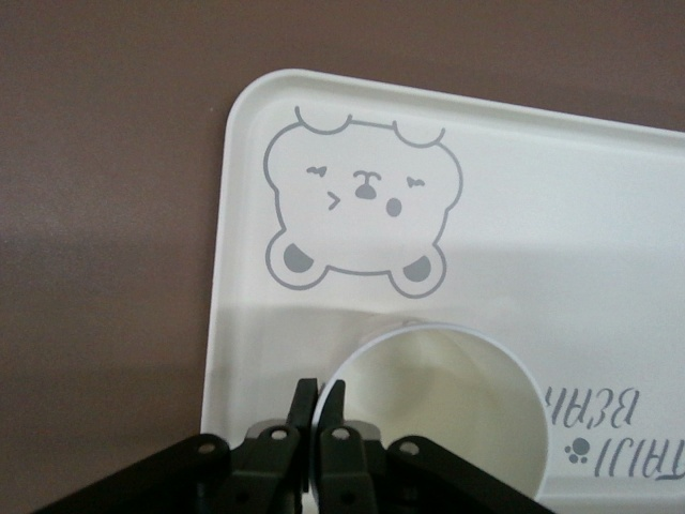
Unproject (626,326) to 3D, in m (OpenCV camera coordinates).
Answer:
(0.164, 0.038, 0.240)

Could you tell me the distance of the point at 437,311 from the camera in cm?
22.1

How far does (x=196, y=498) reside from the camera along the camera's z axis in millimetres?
108

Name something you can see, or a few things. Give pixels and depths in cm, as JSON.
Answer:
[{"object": "cup", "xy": [439, 412], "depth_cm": 20.8}, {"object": "tray", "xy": [557, 214], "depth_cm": 23.1}]

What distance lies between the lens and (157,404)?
0.663 ft

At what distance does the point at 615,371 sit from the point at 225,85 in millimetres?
267

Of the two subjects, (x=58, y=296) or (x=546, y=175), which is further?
(x=546, y=175)

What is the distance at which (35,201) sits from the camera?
0.191 m

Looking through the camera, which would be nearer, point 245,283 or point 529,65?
point 245,283

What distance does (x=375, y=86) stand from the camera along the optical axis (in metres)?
0.203

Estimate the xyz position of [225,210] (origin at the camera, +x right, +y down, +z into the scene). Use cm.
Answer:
(-5.6, -2.4, 19.2)

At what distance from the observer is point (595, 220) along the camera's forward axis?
235 mm

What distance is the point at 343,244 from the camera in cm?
21.2

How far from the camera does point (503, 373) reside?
17.7 centimetres

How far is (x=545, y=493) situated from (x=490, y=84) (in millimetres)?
232

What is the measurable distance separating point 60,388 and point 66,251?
0.065 meters

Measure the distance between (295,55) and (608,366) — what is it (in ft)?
0.802
